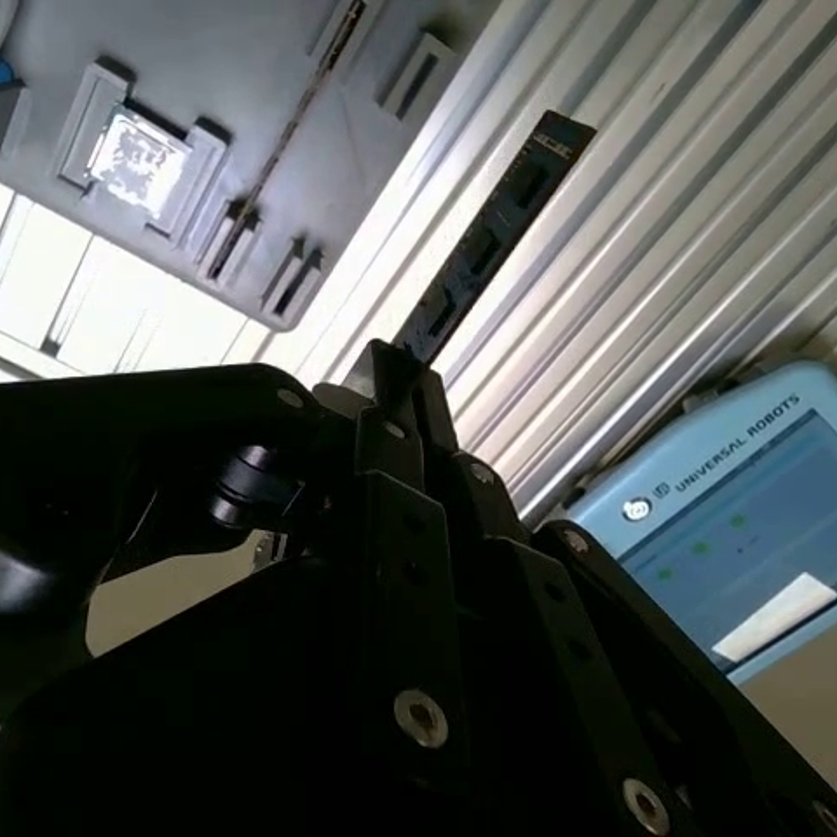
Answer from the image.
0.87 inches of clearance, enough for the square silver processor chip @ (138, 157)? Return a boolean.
False
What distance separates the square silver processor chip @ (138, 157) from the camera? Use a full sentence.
From the lens, the square silver processor chip @ (138, 157) is about 30.7 centimeters away.
